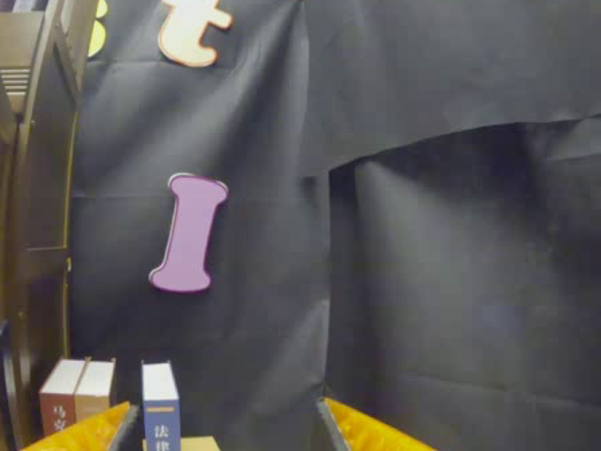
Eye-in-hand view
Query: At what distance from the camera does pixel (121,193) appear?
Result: 92.6 centimeters
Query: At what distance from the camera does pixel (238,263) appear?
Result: 106.9 centimeters
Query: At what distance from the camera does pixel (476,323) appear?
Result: 58.9 centimeters
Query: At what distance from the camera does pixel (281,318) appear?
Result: 111.4 centimeters
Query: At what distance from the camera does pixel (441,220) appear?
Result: 67.5 centimeters
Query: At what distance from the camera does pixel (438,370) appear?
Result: 62.9 centimeters
